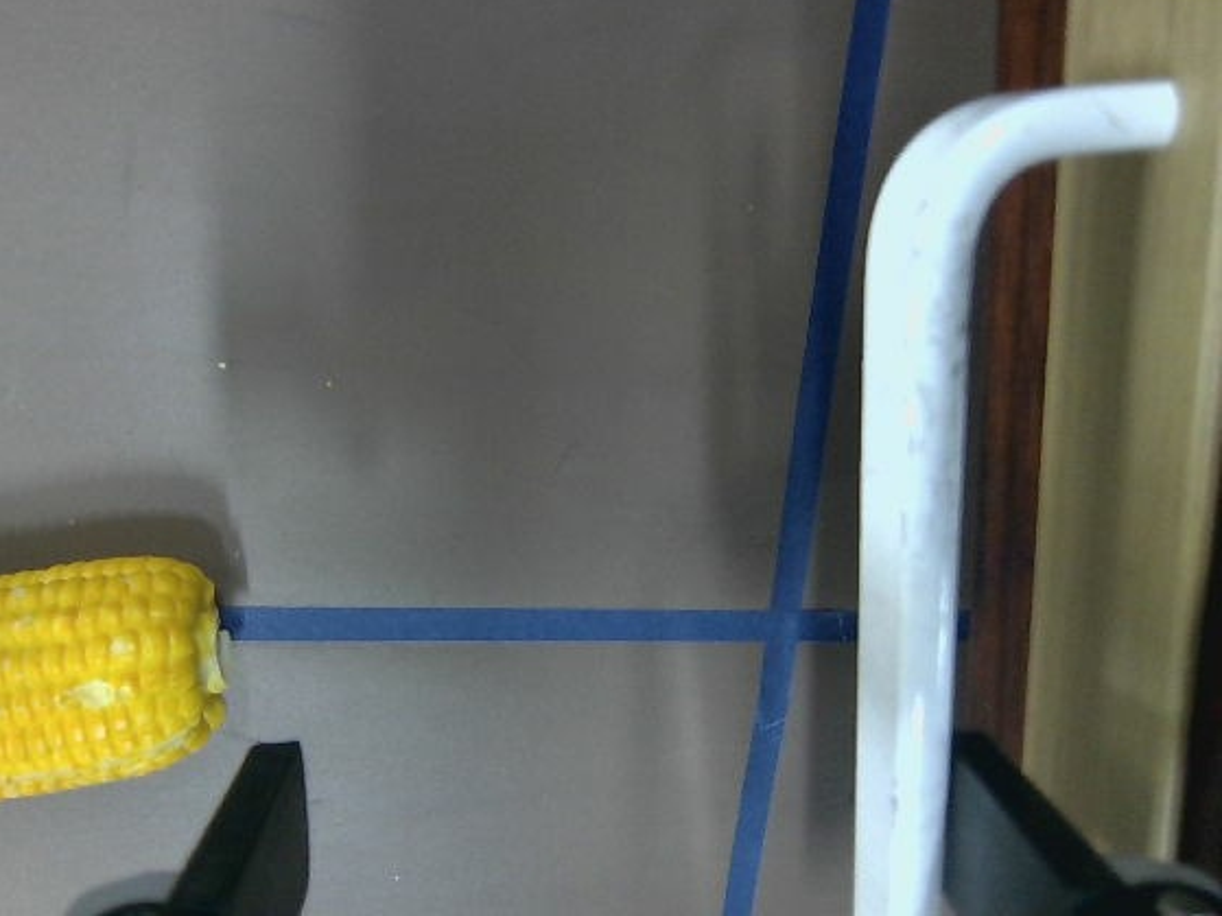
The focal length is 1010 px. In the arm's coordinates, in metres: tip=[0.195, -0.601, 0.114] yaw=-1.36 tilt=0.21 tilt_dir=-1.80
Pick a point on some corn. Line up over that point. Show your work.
Corn: at (64, 676)
Going straight down, the gripper lands at: (495, 523)
Gap right in the picture ≈ -0.101 m
Gap up in the picture ≈ -0.012 m
Picture right, in the arm's axes = (cos(yaw), sin(yaw)) = (cos(-1.36), sin(-1.36)) = (0.209, -0.978)
Picture up, in the arm's axes = (-sin(yaw), cos(yaw)) = (0.978, 0.209)
Move = gap right · picture right + gap up · picture up = -0.101 · (0.209, -0.978) + (-0.012) · (0.978, 0.209) = (-0.033, 0.096) m
Goal = tip + move = (0.195, -0.601) + (-0.033, 0.096) = (0.162, -0.505) m
Length of the move = √((-0.033)² + 0.096²) = 0.102 m
Lined up before moving (within 0.02 m)? 0.102 ≥ 0.02, so no
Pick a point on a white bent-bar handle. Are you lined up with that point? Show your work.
White bent-bar handle: at (943, 184)
Going straight down, the gripper lands at: (495, 523)
Gap right in the picture ≈ 0.029 m
Gap up in the picture ≈ 0.087 m
Picture right, in the arm's axes = (cos(yaw), sin(yaw)) = (cos(-1.36), sin(-1.36)) = (0.209, -0.978)
Picture up, in the arm's axes = (-sin(yaw), cos(yaw)) = (0.978, 0.209)
Move = gap right · picture right + gap up · picture up = 0.029 · (0.209, -0.978) + 0.087 · (0.978, 0.209) = (0.091, -0.010) m
Goal = tip + move = (0.195, -0.601) + (0.091, -0.010) = (0.286, -0.611) m
Length of the move = √(0.091² + (-0.010)²) = 0.092 m
Lined up (within 0.02 m)? 0.092 ≥ 0.02, so no
